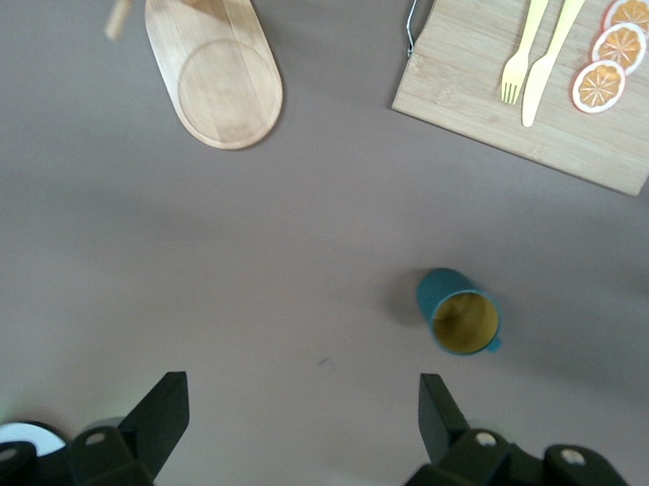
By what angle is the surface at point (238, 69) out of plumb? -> 90°
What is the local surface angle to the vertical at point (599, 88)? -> 86°
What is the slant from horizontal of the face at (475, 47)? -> 0°
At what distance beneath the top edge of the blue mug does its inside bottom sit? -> 8.6 centimeters
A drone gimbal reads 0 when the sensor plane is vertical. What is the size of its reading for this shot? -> 77°
